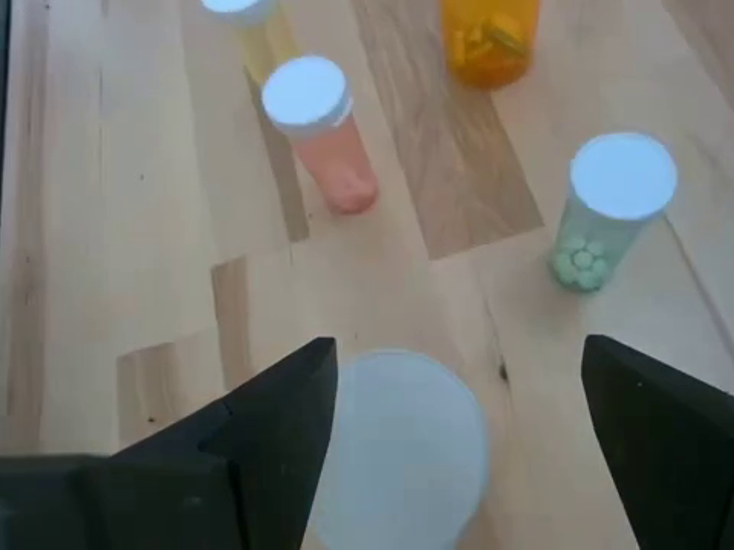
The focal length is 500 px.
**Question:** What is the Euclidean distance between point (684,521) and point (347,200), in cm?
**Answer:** 15.3 centimetres

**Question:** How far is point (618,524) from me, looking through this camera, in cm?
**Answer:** 14.5 centimetres

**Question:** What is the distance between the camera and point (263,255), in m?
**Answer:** 0.206 metres

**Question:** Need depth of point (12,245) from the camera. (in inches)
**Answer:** 9.3 inches

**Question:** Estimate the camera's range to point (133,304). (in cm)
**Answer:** 21.1 centimetres

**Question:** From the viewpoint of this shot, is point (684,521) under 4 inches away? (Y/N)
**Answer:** Y

